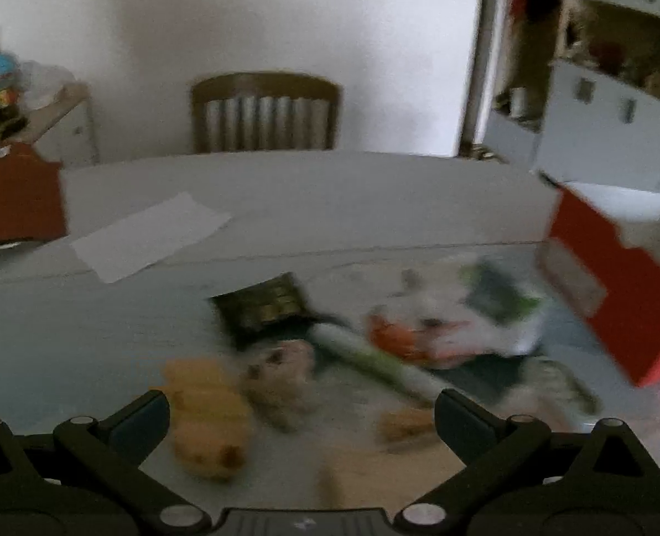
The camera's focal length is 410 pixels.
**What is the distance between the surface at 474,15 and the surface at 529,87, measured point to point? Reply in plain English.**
They're about 71.4 inches apart.

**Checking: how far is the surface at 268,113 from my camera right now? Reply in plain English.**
About 48.7 inches.

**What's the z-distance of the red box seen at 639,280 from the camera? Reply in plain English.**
I'd say 12.2 inches.

